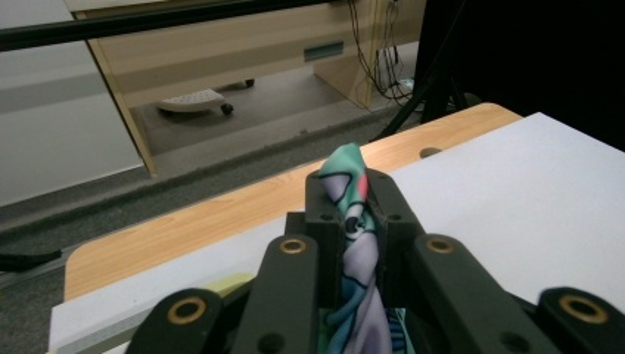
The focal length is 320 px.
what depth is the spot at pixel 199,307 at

Around 6.0 centimetres.

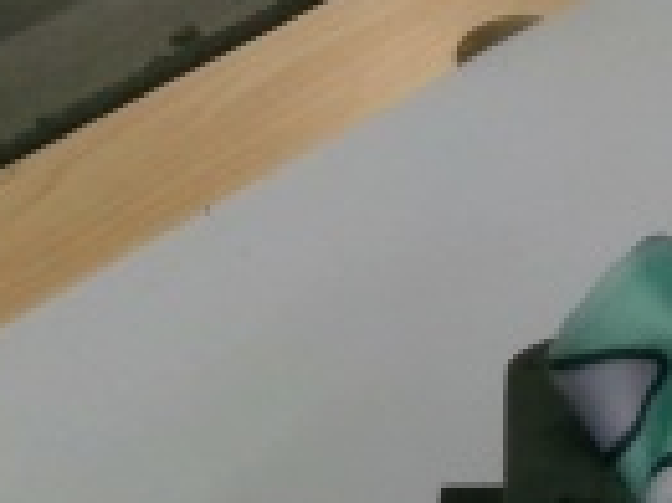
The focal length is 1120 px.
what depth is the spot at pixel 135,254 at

Around 36.9 centimetres.

